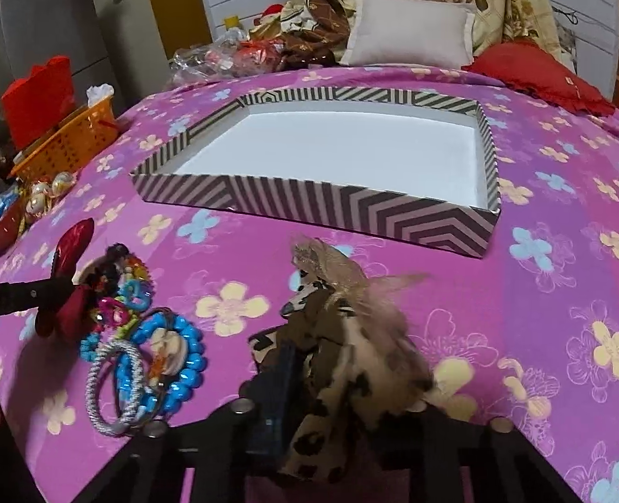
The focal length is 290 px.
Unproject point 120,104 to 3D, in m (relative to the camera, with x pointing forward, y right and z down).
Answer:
(1.171, -1.014, -0.816)

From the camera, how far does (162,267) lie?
20.1 centimetres

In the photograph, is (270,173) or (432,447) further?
(270,173)

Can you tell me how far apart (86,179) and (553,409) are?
26.47 inches

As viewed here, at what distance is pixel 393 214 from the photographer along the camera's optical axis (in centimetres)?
16.4

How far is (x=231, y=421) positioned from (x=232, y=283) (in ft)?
0.376

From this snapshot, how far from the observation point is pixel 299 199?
186 millimetres

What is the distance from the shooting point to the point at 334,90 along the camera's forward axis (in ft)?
1.099

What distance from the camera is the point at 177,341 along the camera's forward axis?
13.4 cm

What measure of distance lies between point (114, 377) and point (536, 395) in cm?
22.9

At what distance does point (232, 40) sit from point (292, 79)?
58.5cm

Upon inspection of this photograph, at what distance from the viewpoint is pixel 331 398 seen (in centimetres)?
7.8

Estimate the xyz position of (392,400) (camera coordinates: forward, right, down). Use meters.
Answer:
(0.075, 0.024, 0.043)

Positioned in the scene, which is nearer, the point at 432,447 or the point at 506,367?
the point at 432,447

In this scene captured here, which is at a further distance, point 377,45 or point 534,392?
point 377,45

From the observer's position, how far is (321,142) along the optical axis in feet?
0.965

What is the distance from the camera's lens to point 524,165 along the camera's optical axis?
0.229 meters

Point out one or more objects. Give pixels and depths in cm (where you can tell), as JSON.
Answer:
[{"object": "red cushion", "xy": [539, 66]}, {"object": "striped box", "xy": [318, 206], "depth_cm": 18.5}, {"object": "orange basket", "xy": [68, 136]}, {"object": "gauze ribbon", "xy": [356, 347], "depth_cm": 8.6}, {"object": "pale pillow", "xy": [412, 32]}]
